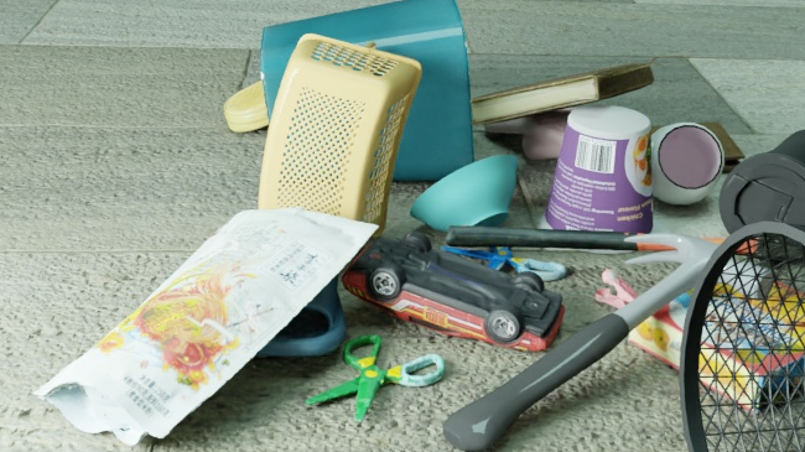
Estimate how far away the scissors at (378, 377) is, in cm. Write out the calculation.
Edge pixels: (306, 403), (443, 359)
Real size across the line of sight ≈ 11.4 cm
Size in the image = √((443 − 306)² + (403 − 359)²) = 144 px
Focal length ≈ 1140 px
Depth = focal length × real size ÷ size in the image = 1140 × 11.4 ÷ 144 = 90.2 cm
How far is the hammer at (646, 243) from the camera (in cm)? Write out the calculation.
Edge pixels: (447, 234), (801, 250)
Real size across the line of sight ≈ 33.5 cm
Size in the image = √((801 − 447)² + (250 − 234)²) = 354 px
Depth = focal length × real size ÷ size in the image = 1140 × 33.5 ÷ 354 = 107.9 cm
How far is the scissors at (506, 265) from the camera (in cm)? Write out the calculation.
Edge pixels: (446, 246), (566, 276)
Real size across the line of sight ≈ 12.0 cm
Size in the image = √((566 − 446)² + (276 − 246)²) = 124 px
Depth = focal length × real size ÷ size in the image = 1140 × 12.0 ÷ 124 = 110.3 cm
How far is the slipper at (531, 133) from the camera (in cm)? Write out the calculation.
Edge pixels: (485, 131), (568, 114)
Real size across the line of sight ≈ 10.2 cm
Size in the image = √((568 − 485)² + (131 − 114)²) = 85 px
Depth = focal length × real size ÷ size in the image = 1140 × 10.2 ÷ 85 = 136.8 cm
